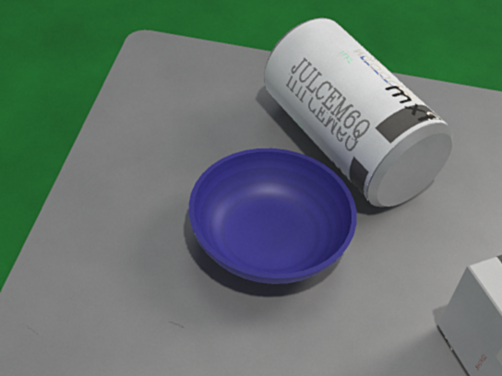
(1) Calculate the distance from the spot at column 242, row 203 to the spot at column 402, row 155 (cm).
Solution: 10.2 centimeters.
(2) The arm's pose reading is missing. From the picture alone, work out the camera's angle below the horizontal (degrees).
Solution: 48 degrees.
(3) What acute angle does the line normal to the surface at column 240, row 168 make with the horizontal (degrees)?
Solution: 28 degrees.
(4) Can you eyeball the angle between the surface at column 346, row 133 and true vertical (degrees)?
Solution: 27 degrees.
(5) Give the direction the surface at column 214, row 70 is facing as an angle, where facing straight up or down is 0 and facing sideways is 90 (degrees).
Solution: 0 degrees.
